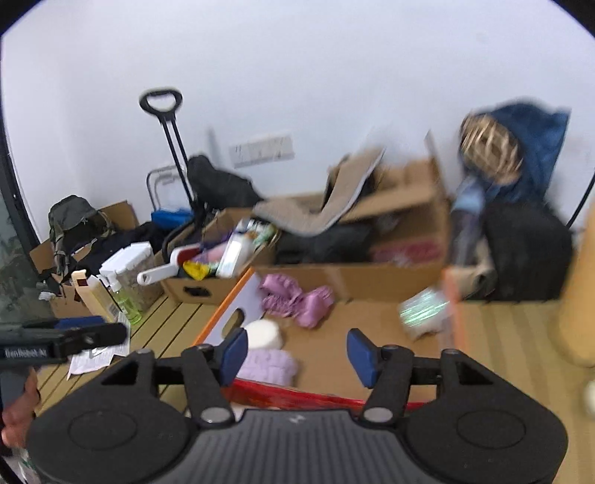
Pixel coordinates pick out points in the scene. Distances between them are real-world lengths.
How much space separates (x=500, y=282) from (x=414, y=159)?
561 mm

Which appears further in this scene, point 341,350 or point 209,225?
point 209,225

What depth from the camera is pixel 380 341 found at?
0.373 metres

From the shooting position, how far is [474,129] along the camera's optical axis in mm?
588

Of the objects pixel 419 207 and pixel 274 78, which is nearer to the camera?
pixel 419 207

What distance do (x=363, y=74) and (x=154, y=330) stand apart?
0.915m

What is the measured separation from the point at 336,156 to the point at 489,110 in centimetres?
53.7

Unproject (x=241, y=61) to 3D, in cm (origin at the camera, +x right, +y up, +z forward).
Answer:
(-20.8, 74.4, 77.3)

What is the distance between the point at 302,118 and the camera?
84.7 centimetres

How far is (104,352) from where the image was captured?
0.460 meters

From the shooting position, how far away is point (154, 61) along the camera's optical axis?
32.15 inches

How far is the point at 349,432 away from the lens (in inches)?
1.99

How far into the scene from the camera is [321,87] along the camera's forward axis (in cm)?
76.6

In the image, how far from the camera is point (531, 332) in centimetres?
30.0

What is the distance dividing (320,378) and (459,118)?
0.850 metres

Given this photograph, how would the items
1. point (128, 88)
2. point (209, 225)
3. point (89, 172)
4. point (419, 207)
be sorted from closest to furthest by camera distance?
point (419, 207)
point (209, 225)
point (128, 88)
point (89, 172)

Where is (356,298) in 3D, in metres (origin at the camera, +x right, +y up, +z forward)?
(0.096, -0.048, 0.454)

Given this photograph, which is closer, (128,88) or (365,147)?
(365,147)

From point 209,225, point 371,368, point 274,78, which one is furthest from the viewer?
point 274,78

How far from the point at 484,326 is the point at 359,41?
86.0 centimetres

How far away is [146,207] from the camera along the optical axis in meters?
1.265

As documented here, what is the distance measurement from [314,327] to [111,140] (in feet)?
4.679

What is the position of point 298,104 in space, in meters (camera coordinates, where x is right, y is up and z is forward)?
(-0.003, 0.559, 0.822)
